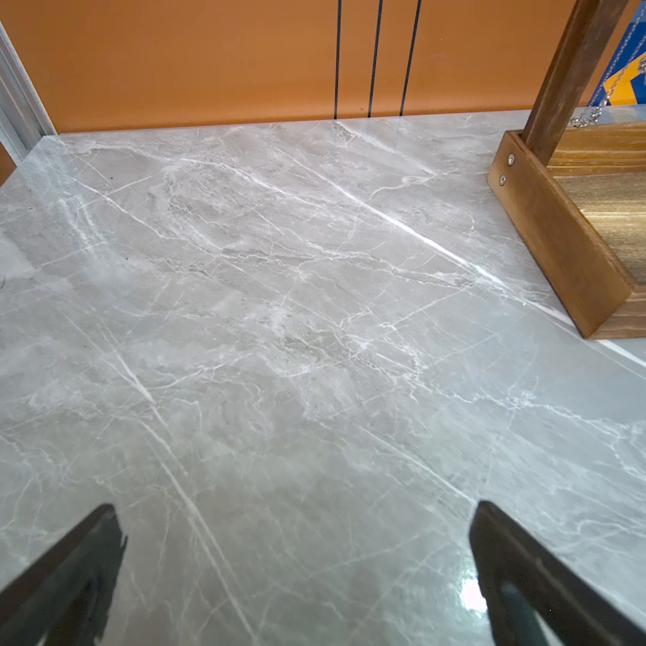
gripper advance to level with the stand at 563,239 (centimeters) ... 15
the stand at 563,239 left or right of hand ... right
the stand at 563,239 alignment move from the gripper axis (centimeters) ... 16 right, 3 up
